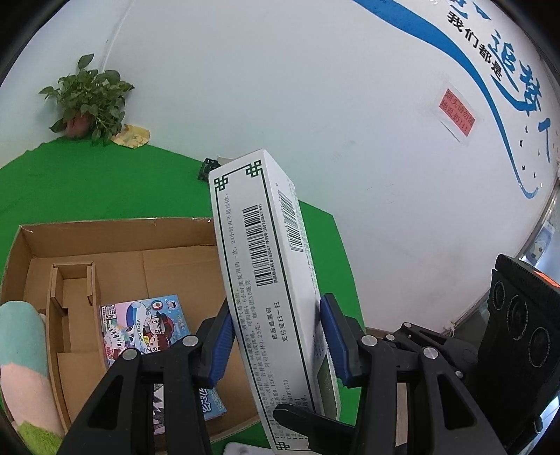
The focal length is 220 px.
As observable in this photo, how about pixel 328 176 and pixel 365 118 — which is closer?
pixel 365 118

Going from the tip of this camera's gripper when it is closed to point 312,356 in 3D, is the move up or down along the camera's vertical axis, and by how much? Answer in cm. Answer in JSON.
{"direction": "down", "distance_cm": 2.0}

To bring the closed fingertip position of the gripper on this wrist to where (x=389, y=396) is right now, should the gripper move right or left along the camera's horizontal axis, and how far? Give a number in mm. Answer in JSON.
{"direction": "right", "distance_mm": 33}

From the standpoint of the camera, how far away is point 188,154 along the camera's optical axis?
2.584 feet

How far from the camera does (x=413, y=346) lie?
0.446 feet

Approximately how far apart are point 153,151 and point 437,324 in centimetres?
238.2

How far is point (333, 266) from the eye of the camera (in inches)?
24.01

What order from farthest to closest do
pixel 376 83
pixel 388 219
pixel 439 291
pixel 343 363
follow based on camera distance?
pixel 439 291
pixel 388 219
pixel 376 83
pixel 343 363

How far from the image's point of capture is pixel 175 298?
0.284m

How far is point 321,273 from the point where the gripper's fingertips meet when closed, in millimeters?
447

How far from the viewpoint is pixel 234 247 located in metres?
0.106

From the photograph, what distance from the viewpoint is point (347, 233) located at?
978 mm

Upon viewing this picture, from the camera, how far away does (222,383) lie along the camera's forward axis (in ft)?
0.823

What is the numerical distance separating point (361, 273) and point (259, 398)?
3.698 ft

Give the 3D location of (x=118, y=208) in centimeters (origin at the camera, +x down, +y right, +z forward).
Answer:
(-8.7, -39.9, 42.1)

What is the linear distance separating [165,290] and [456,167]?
1200 mm

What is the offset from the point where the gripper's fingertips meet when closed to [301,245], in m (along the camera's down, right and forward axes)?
(-0.033, 0.012, -0.009)

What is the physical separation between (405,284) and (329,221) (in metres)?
0.744

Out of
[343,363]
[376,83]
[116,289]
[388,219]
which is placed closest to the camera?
[343,363]

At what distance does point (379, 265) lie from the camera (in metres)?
1.083

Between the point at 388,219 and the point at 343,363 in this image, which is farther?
the point at 388,219

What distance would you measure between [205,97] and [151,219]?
60.8 cm

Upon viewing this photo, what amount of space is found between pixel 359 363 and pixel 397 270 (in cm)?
122.6

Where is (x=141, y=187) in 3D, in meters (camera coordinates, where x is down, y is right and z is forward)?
(-0.160, -0.397, 0.517)

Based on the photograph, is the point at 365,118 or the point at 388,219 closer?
the point at 365,118

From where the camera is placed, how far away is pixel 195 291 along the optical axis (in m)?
0.348

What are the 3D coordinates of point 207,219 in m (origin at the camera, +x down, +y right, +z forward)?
(-0.044, -0.138, 0.394)
